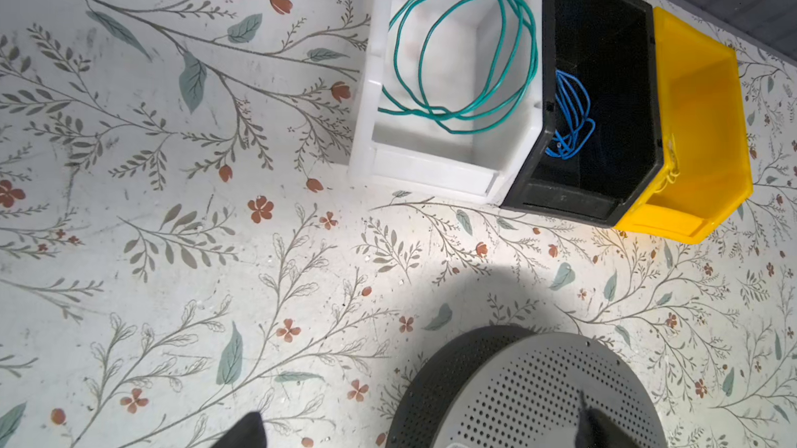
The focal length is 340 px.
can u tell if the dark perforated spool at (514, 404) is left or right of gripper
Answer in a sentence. To line up with the dark perforated spool at (514, 404), the gripper must shift right.
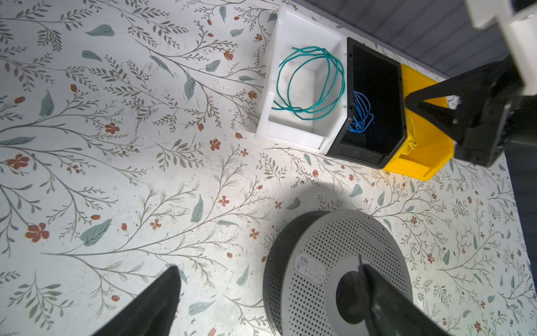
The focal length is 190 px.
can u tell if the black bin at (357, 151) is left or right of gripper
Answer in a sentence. To line up with the black bin at (357, 151), the gripper must shift right.
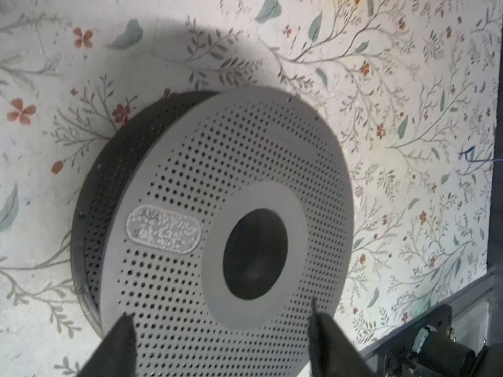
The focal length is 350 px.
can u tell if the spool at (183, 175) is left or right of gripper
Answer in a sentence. To line up with the spool at (183, 175), the gripper must shift left.
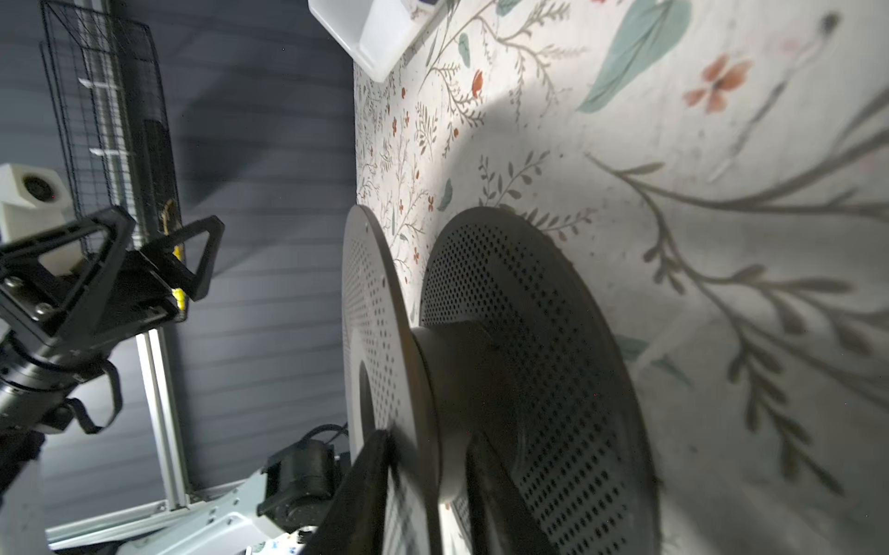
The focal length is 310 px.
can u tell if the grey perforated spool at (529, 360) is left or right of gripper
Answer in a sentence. To line up with the grey perforated spool at (529, 360), the gripper must shift right.
